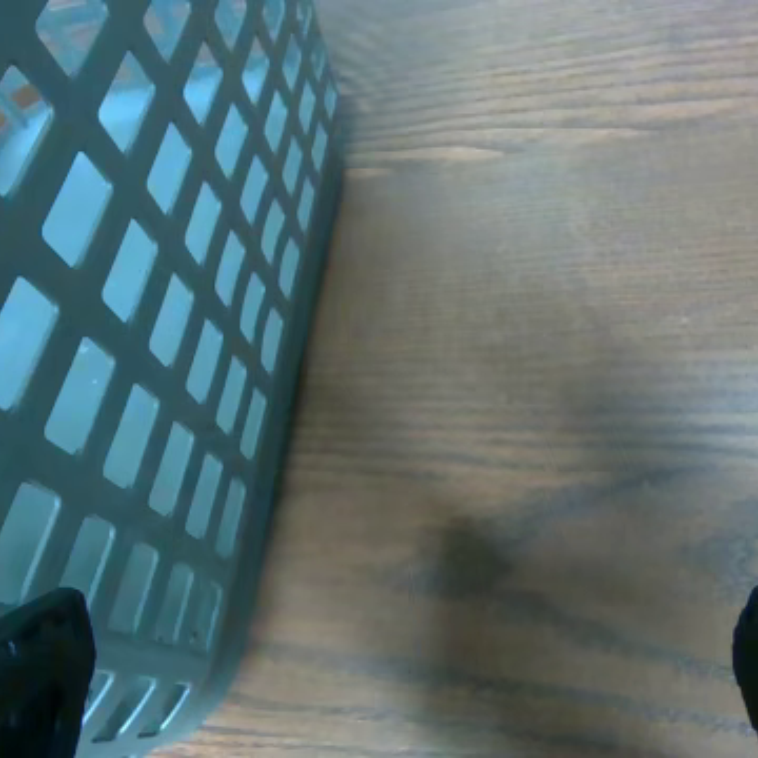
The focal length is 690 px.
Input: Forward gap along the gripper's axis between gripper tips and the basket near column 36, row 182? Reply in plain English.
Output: The forward offset of the basket near column 36, row 182 from the gripper's fingertips along the approach axis is 0.070 metres.
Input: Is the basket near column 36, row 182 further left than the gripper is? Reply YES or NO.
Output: YES
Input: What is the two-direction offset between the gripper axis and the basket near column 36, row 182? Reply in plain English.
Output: The in-plane displacement from the gripper axis to the basket near column 36, row 182 amounts to 0.075 metres to the left and 0.048 metres up.
